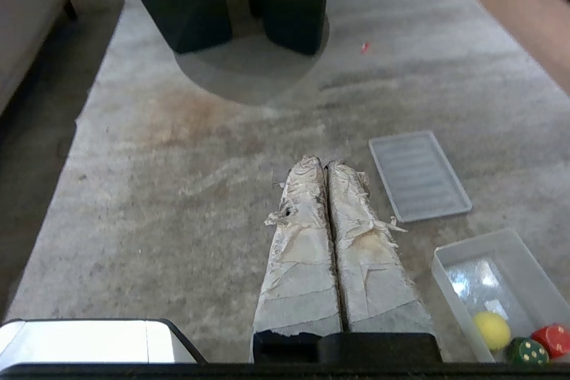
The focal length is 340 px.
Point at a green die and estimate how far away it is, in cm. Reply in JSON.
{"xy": [528, 352], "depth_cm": 58.3}
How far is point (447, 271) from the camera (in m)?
0.733
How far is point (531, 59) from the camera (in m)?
1.133
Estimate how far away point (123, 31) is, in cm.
145.9
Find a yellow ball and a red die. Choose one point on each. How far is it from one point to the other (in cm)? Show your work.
Yellow ball: at (491, 330), depth: about 60.4 cm
Red die: at (552, 340), depth: about 59.0 cm
Difference in the image plane: about 10.2 cm
Depth difference = 60.4 - 59.0 = 1.4 cm
Total distance = sqrt(difference in the image plane^2 + depth difference^2) = sqrt(10.2^2 + 1.4^2) = 10.3 cm
